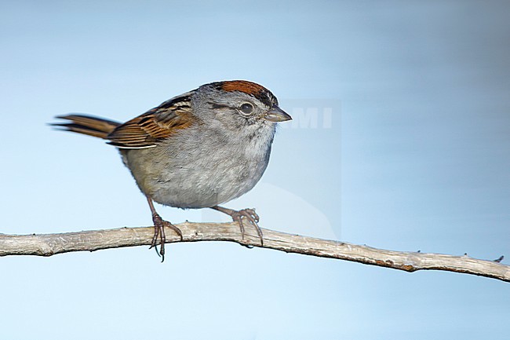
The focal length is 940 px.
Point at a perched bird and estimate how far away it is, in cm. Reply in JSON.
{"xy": [195, 148], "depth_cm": 47.9}
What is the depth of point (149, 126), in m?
0.51
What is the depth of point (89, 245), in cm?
44.8
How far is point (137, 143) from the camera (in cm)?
51.0
